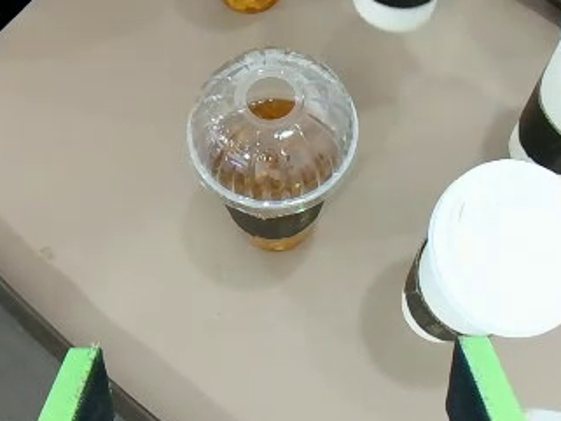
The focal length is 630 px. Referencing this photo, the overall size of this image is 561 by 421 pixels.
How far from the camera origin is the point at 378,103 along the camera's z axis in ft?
1.66

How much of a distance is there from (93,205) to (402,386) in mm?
269

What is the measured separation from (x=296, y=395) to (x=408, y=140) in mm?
215

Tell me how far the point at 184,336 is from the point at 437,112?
0.27 meters

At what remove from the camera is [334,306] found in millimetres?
454

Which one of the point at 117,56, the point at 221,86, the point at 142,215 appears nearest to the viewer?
the point at 221,86

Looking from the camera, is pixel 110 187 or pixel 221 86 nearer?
pixel 221 86

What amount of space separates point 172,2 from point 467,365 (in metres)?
0.49

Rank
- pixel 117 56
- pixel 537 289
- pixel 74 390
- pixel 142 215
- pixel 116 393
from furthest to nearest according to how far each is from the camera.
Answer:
pixel 117 56 > pixel 142 215 > pixel 116 393 > pixel 537 289 > pixel 74 390

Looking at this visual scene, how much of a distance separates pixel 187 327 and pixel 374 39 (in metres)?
0.28

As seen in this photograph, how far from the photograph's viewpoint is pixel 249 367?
17.31 inches

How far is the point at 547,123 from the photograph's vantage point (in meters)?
0.40

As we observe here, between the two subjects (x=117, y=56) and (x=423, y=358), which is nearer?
(x=423, y=358)

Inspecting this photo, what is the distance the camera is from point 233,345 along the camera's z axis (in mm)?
444

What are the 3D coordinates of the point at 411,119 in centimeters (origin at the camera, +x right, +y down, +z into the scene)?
(10.6, -7.2, 50.0)

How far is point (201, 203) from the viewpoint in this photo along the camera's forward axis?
18.83 inches

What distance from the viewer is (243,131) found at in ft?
1.03

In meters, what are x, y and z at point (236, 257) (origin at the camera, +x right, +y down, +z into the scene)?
(-0.032, 0.035, 0.465)

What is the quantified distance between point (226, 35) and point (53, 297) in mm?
260

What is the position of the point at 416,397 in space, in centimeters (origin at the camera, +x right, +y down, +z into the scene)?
(9.8, 13.4, 43.3)

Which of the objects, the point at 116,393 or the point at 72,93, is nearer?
the point at 116,393

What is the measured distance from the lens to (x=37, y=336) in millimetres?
439

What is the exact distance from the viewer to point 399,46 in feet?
1.71
